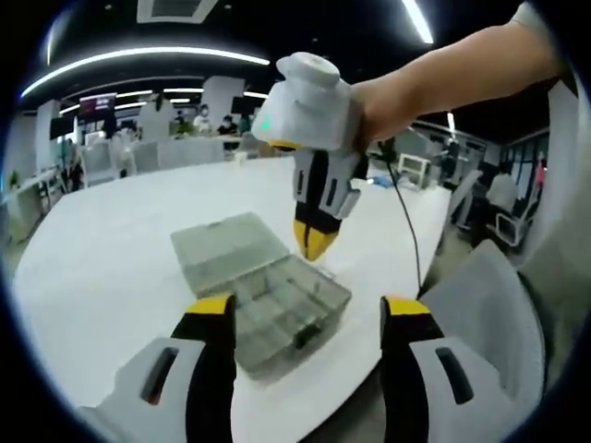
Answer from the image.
Input: i need the depth for the point at x=166, y=310
I need it in inches.
Output: 8.1 inches
Input: The point at x=163, y=303 is it farther from camera than the point at x=427, y=299? Yes or no?
Output: no
Input: Distance of the point at x=427, y=299 relative to the point at x=383, y=129? I need it in inches.
Output: 11.2 inches
Input: Looking at this photo, what's the depth of the point at x=383, y=129? I need it in inches.
Output: 6.5 inches
